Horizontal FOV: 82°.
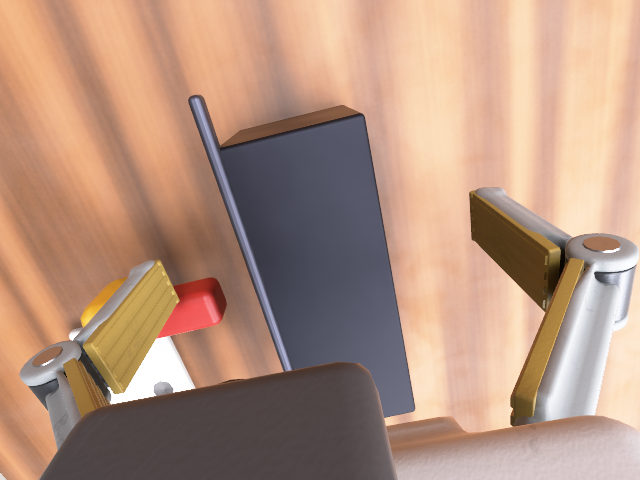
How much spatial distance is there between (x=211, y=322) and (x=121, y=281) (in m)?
0.057

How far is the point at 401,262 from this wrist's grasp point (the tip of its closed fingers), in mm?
85

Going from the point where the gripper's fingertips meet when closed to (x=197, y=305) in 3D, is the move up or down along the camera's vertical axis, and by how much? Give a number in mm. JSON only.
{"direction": "down", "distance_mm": 30}

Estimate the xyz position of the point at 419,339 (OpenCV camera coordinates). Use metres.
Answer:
(0.071, 0.071, 0.262)

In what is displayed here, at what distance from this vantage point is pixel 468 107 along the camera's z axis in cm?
20.1

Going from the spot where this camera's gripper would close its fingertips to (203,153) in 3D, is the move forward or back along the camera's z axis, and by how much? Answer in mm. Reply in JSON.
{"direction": "forward", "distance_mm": 30}

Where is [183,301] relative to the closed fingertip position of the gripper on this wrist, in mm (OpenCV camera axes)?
(-68, 28, 15)

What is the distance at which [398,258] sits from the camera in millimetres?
235

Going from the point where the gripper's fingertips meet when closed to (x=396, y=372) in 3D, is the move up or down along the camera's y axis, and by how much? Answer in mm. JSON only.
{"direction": "down", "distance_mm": 64}

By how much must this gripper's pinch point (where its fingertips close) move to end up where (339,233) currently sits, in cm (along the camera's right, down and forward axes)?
(1.1, -0.7, -1.7)

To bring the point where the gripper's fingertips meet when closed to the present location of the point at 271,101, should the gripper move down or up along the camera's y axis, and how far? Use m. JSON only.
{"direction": "up", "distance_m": 0.078}

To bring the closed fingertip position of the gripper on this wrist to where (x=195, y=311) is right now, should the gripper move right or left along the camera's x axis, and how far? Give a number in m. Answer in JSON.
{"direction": "left", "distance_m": 0.062}

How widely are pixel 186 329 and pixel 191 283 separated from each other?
0.080 feet

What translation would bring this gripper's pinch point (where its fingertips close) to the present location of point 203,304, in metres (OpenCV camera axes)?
(-0.058, 0.029, 0.015)

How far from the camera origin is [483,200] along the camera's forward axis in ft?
0.491

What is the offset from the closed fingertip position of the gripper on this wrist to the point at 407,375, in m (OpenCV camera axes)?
(0.048, 0.066, 0.016)

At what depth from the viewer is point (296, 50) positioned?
186 mm

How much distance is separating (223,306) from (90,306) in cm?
6.4

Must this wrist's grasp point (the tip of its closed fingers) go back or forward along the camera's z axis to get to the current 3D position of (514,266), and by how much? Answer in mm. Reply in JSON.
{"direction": "back", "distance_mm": 40}

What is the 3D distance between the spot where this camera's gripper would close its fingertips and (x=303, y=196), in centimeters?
3.3
